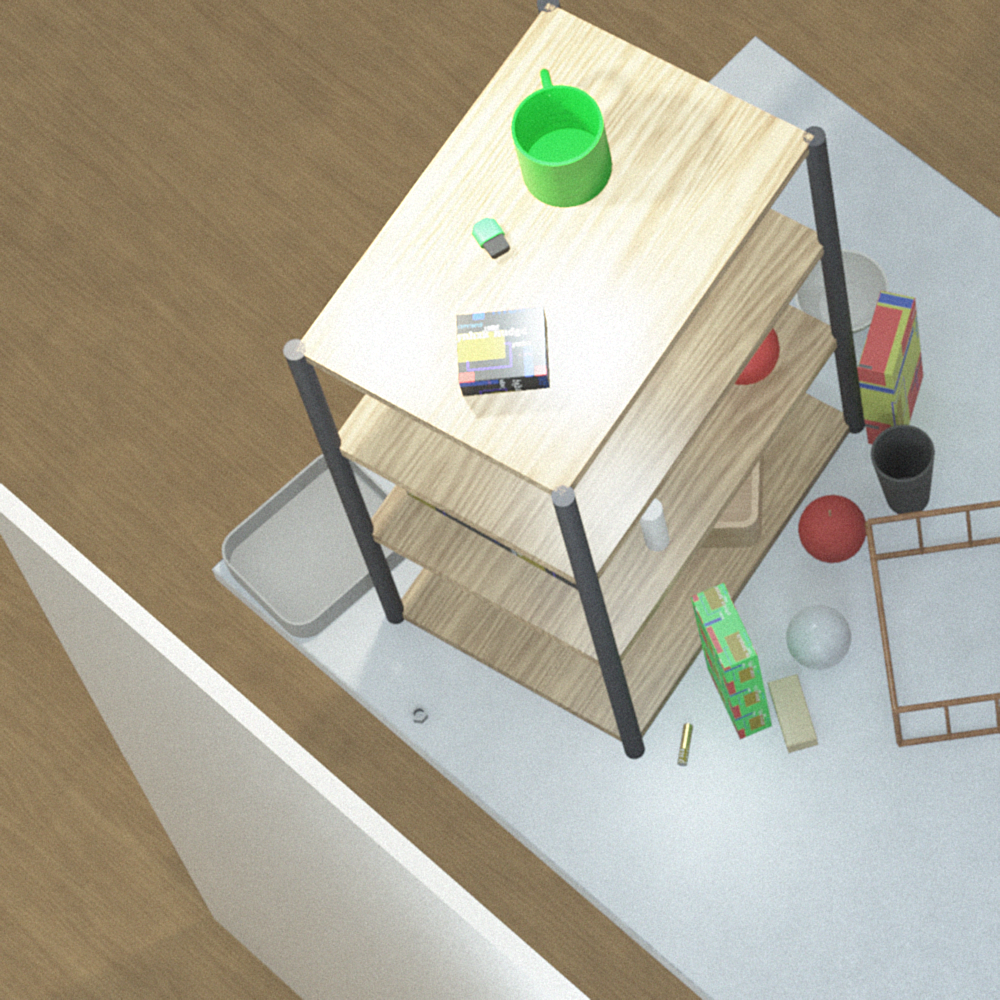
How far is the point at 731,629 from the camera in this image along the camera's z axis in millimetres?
4386

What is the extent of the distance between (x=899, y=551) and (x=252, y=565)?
68.0 cm

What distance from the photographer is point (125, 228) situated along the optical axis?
225.59 inches

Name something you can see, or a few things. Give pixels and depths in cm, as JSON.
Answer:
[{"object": "cup", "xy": [904, 467], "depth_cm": 461.4}, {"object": "plug", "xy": [490, 237], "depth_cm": 411.2}]

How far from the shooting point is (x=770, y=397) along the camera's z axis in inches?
175.55

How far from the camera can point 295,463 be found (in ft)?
18.209

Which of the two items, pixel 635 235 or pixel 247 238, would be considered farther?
pixel 247 238

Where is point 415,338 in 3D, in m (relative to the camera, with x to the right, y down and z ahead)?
(-0.078, -0.149, 4.095)

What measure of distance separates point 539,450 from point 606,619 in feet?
0.889

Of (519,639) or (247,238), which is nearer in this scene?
(519,639)

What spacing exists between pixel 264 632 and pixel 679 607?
3.244 feet

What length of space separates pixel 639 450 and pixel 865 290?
58.4 cm

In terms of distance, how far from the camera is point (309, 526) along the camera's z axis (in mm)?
4700

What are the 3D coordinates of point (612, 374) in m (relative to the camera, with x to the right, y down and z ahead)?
(0.102, -0.114, 4.051)

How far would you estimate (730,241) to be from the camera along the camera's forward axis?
409.4 centimetres

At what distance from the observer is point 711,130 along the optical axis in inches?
163.29

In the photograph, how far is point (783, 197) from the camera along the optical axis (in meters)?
4.798

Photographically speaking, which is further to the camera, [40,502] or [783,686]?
[40,502]
